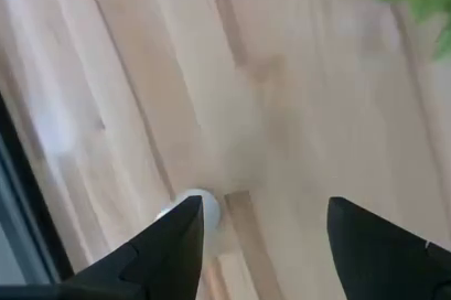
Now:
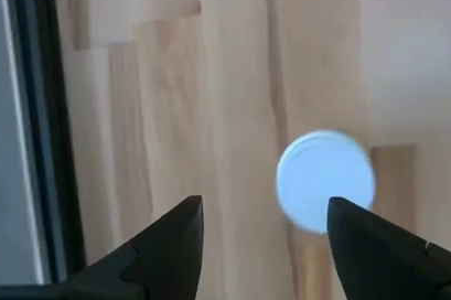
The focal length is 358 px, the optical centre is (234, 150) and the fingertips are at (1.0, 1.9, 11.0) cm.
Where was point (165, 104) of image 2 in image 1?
[99, 187]
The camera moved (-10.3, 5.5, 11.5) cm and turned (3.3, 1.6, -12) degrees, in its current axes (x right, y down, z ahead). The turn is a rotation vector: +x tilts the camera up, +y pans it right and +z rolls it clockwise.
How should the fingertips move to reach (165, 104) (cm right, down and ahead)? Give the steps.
In image 1: (99, 187)
Lens distortion: small
With the camera's turn undone = (99, 187) rotated by (-3.3, -1.6, 12) degrees = (80, 178)
Shift in x = 80 - 165 = -85 px
Pixels from centre = 80 - 234 = -154 px
Depth = (focal length * move right - pixels from centre * move ahead) / shift = (358 * (-10.3) - (-154) * 11.5) / (-85) = (-3687.4 - (-1771)) / (-85) = -1916.4 / (-85) = 22.5 cm
Right of the camera = (x - centre x) * depth / focal length = (165 - 234) * 22.5 / 358 = -4.3 cm
Down from the camera = (y - centre y) * depth / focal length = (104 - 150) * 22.5 / 358 = -2.9 cm
From the fingertips = (right, down, depth) - fingertips = (-4.3, -2.9, 22.5) - (1.0, 1.9, 11.0) = (-5.3, -4.8, 11.5) cm
Between the fingers? no
